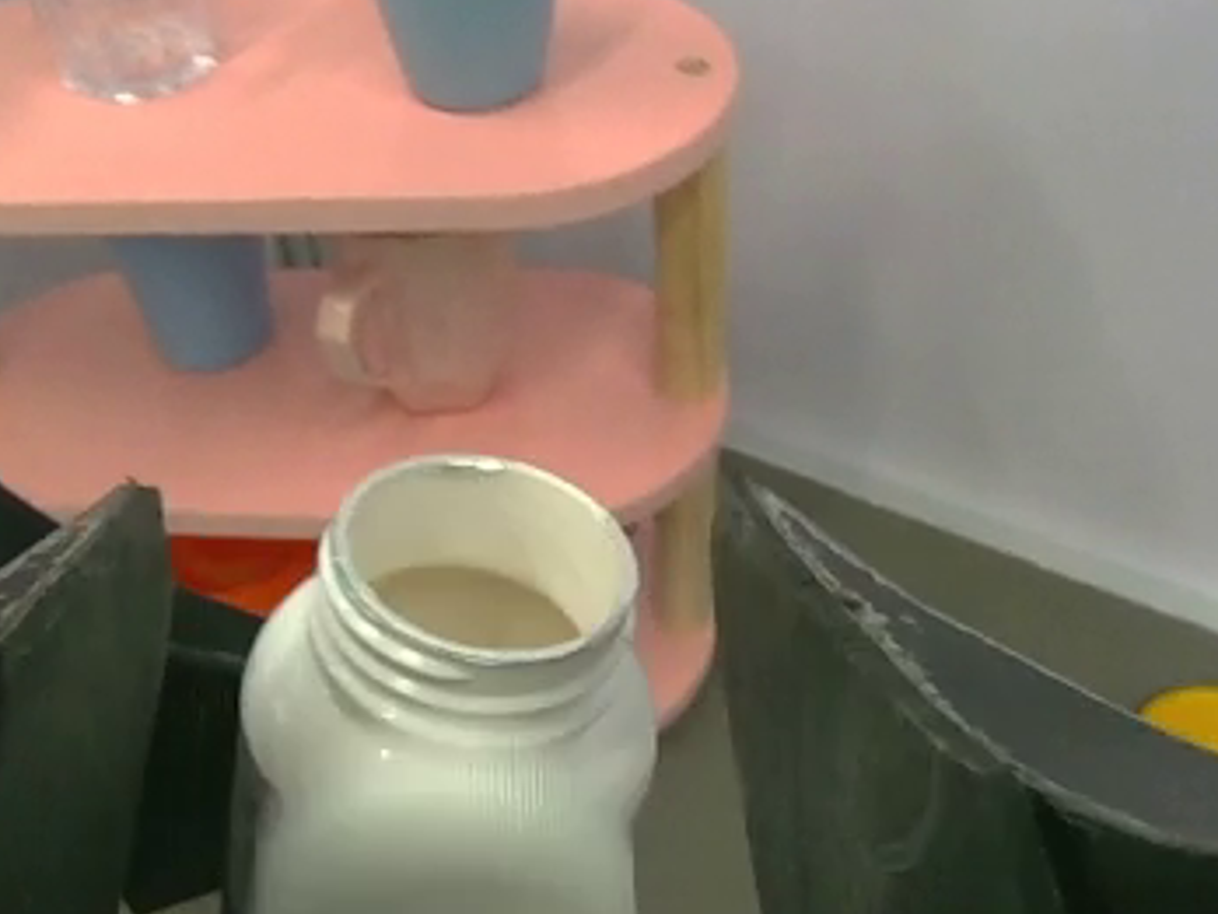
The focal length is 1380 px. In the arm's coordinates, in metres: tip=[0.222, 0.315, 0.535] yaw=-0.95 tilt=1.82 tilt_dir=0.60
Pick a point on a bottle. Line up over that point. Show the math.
Bottle: pixel (446, 702)
Spot straight below the gripper: (462, 641)
Error right in the image ≈ -0.001 m
Error up in the image ≈ -0.015 m
Image right, in the arm's axes = (cos(yaw), sin(yaw)) = (cos(-0.95), sin(-0.95)) = (0.582, -0.813)
Image up, in the arm's axes = (-sin(yaw), cos(yaw)) = (0.813, 0.582)
Move = error right · image right + error up · image up = -0.001 · (0.582, -0.813) + (-0.015) · (0.813, 0.582) = (-0.013, -0.008) m
New position = tip + move = (0.222, 0.315) + (-0.013, -0.008) = (0.209, 0.307) m
Length of the move = √((-0.013)² + (-0.008)²) = 0.015 m
Lined up before the move (within 0.02 m)? 0.015 < 0.02, so yes
